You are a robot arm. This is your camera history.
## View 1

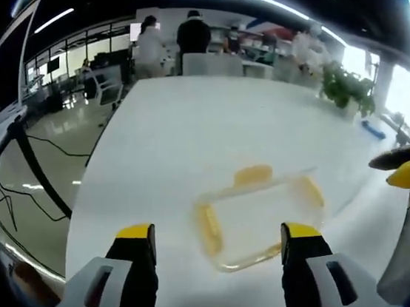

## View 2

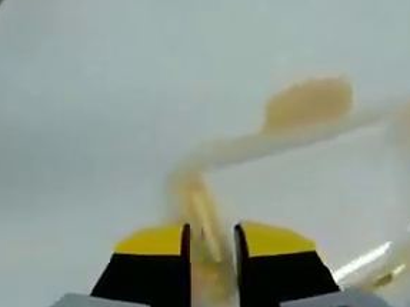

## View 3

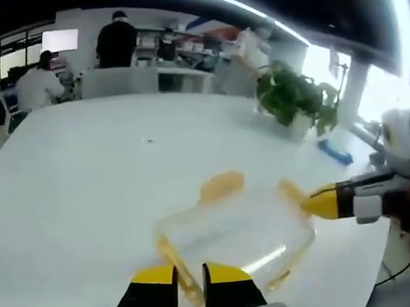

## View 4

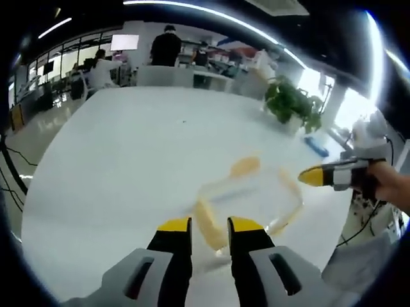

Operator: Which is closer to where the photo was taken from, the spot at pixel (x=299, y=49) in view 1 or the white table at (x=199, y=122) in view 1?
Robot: The white table at (x=199, y=122) in view 1
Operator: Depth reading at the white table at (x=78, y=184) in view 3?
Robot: 11.8 inches
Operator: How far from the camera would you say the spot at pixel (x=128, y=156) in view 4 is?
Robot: 11.4 inches
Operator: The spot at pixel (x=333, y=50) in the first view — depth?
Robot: 106.2 inches
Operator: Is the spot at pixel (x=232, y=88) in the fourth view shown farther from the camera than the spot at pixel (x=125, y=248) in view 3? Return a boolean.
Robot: True
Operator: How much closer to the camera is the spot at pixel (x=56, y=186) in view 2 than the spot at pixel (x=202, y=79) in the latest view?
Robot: 110.2 inches
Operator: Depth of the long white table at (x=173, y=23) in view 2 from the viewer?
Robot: 11.8 inches
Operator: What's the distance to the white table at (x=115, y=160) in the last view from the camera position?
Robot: 10.5 inches
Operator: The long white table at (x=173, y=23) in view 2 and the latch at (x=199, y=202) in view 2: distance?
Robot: 8.2 inches
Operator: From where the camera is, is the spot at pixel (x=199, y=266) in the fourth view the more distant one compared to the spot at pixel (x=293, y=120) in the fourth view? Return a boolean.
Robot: False
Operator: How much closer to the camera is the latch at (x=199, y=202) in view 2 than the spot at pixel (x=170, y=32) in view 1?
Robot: 108.7 inches
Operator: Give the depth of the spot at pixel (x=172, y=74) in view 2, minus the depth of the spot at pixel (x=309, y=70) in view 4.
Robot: -110.6 inches
